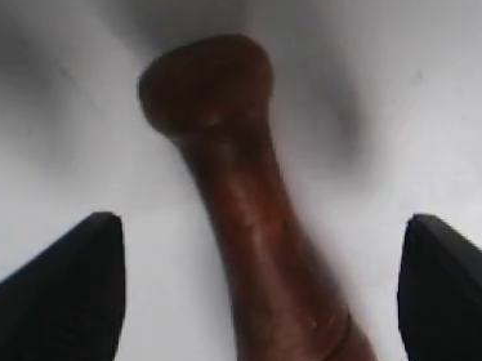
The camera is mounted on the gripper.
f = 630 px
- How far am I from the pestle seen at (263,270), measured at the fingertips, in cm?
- It's 0.5cm.
